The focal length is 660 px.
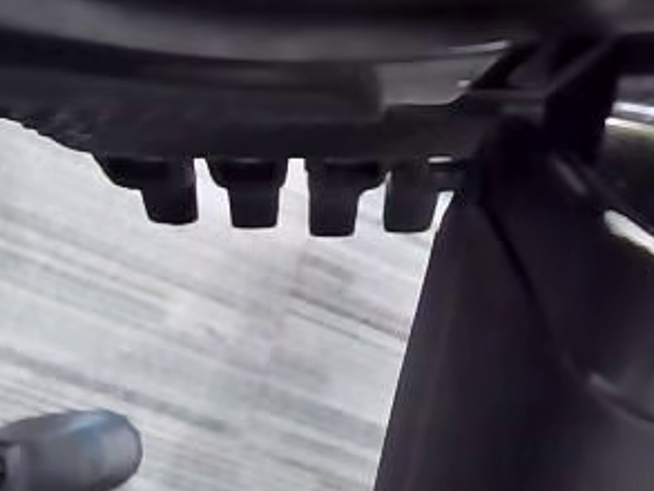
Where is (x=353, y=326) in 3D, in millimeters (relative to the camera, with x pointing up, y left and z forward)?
(-79, -25, 628)

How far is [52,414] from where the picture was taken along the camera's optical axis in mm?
518

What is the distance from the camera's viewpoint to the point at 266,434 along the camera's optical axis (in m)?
0.581

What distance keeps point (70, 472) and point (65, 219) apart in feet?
0.688

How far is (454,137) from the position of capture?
81 mm

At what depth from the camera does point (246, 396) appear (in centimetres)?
58.1

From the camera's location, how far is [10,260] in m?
0.541

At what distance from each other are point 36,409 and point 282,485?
218 mm

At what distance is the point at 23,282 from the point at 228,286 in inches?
6.79

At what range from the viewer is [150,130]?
0.251 feet

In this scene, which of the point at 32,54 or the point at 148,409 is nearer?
the point at 32,54

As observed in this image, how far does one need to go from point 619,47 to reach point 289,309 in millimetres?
565

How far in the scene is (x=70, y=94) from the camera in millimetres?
60

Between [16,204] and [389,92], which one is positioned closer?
[389,92]

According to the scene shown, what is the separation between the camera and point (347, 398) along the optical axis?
2.008 ft

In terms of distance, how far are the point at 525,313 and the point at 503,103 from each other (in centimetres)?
2.4

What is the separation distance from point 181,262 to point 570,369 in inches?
21.96

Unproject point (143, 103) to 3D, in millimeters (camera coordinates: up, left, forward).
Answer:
(13, 17, 63)

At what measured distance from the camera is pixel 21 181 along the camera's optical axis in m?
0.558

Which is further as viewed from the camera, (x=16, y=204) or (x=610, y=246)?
(x=16, y=204)

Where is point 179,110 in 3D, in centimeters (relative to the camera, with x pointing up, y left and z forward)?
(1.3, 1.5, 6.6)
